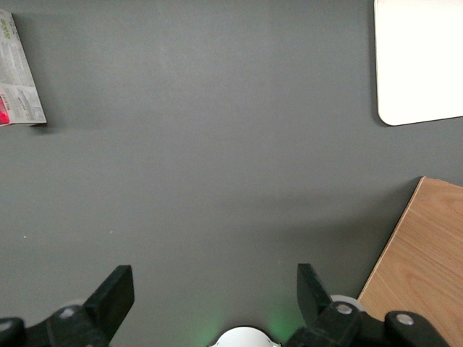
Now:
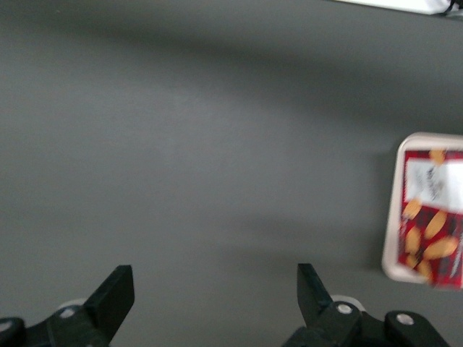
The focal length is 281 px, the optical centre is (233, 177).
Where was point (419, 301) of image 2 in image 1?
[416, 145]
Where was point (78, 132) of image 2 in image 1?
[76, 61]
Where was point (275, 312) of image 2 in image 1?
[290, 185]
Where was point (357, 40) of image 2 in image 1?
out of view
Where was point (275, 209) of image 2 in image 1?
[271, 90]
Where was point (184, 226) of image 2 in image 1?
[193, 126]
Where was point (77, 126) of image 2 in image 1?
[73, 56]
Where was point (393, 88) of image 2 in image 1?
out of view
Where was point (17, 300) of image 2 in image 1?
[68, 225]
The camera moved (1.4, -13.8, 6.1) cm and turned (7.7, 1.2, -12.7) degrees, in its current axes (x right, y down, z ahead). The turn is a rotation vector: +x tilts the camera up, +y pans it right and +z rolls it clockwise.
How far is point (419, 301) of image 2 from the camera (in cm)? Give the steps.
Same point in image 1: (416, 145)
Lens distortion: small
With the camera's turn undone = (416, 145) rotated by (-7.7, -1.2, 12.7) degrees = (407, 223)
Disparity in y = 223 - 301 = -78 px
Pixels from centre = 223 - 177 = 46 px
Depth = (focal length * move down - pixels from centre * move ahead) / disparity = (281 * (-13.8) - 46 * 6.1) / (-78) = (-3877.8 - 280.6) / (-78) = -4158.4 / (-78) = 53.3 cm
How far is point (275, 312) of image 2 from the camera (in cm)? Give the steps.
Same point in image 1: (290, 185)
Lens distortion: small
With the camera's turn undone = (290, 185) rotated by (-7.7, -1.2, 12.7) degrees = (277, 235)
Disparity in y = 235 - 312 = -77 px
Pixels from centre = 235 - 177 = 58 px
Depth = (focal length * move down - pixels from centre * move ahead) / disparity = (281 * (-13.8) - 58 * 6.1) / (-77) = (-3877.8 - 353.8) / (-77) = -4231.6 / (-77) = 55.0 cm
